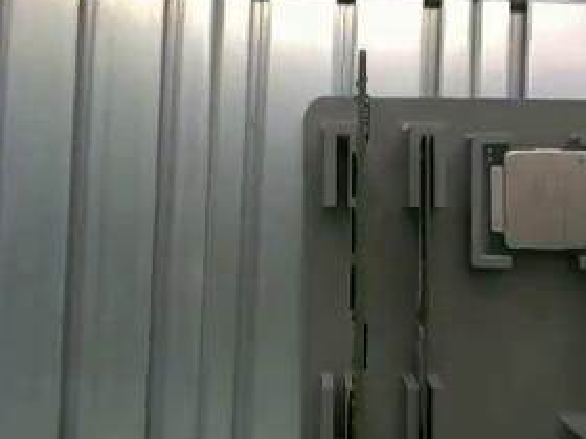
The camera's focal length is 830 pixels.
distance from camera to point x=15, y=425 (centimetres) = 38
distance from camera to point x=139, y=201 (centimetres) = 38
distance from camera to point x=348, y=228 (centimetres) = 37
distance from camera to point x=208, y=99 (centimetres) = 38
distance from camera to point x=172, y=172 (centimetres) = 38
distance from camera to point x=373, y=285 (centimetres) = 37
